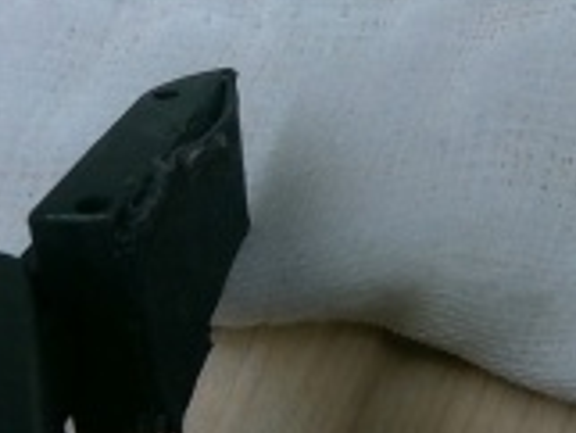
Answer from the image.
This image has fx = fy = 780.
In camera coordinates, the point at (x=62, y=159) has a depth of 11.3 cm.
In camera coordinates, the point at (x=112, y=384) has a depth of 7.7 cm.
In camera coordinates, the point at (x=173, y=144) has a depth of 8.2 cm.
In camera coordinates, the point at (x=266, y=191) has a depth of 11.6 cm.
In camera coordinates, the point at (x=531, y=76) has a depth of 11.5 cm.
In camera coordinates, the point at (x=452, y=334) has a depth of 10.5 cm.
